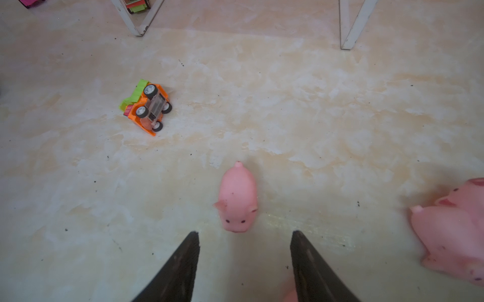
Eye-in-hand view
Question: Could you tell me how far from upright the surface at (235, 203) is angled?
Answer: 88 degrees

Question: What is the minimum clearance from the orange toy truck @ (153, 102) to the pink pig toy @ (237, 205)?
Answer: 9 centimeters

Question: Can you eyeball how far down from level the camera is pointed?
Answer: 68 degrees

